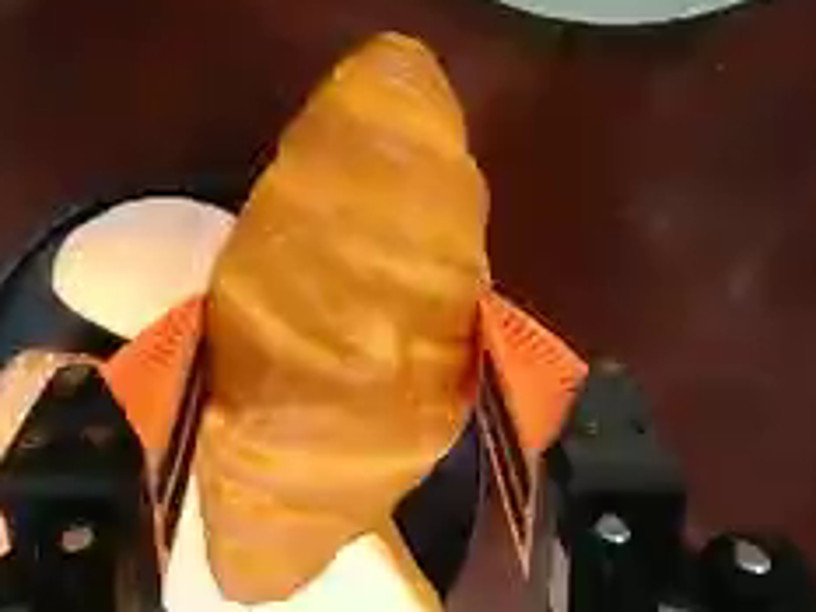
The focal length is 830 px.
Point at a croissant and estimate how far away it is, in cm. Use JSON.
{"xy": [351, 271], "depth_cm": 17.3}
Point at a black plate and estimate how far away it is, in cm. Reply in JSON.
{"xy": [22, 316], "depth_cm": 40.9}
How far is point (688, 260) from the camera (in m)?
0.350
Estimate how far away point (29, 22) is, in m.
0.406
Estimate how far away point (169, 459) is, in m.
0.155
